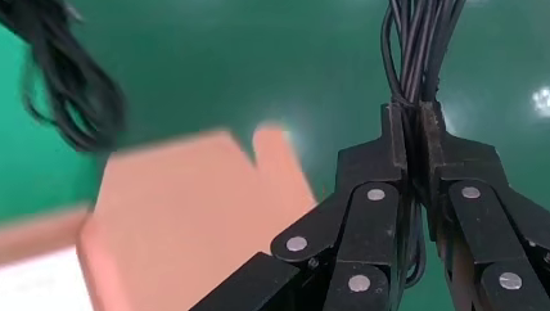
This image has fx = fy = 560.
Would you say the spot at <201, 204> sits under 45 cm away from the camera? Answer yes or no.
no
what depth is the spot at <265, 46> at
Somewhere near 85 cm.
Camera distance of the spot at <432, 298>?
About 70 cm from the camera.
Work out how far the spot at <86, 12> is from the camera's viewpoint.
Roughly 74 cm.
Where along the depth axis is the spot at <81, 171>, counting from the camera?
Roughly 64 cm.
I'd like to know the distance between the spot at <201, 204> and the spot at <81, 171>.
The distance is about 13 cm.
